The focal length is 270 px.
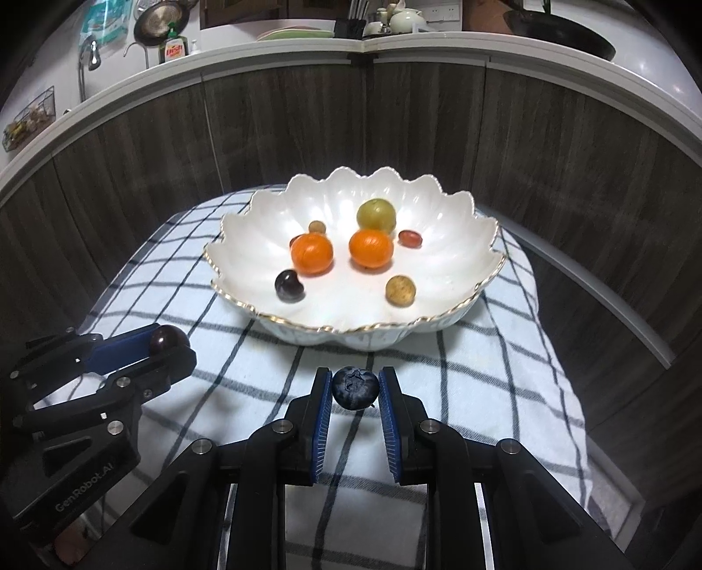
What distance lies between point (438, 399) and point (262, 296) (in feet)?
0.59

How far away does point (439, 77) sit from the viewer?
416 millimetres

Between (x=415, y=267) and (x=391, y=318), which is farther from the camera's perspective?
(x=415, y=267)

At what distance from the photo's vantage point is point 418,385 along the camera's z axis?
194 millimetres

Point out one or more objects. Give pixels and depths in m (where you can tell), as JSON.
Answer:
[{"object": "white countertop", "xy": [306, 45]}, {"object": "blueberry", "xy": [354, 387], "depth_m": 0.110}, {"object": "white scalloped bowl", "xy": [461, 245], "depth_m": 0.270}, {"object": "faucet", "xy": [88, 52]}, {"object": "dish-soap bottle", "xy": [173, 48]}]

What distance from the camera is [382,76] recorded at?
1.739 feet

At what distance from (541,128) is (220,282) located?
53.7 cm

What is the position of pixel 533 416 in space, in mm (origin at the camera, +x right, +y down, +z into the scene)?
(135, 88, 160)

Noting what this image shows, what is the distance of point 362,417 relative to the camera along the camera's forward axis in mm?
179

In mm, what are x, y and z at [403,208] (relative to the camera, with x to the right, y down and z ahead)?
(61, -122, 334)

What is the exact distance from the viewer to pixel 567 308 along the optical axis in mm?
433

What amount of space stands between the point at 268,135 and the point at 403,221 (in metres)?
0.47

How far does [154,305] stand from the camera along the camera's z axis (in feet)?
0.85

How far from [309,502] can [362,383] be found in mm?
100

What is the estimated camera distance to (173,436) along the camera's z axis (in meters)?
0.16

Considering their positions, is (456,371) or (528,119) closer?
(456,371)

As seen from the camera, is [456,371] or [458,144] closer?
[456,371]

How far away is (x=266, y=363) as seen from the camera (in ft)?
0.70
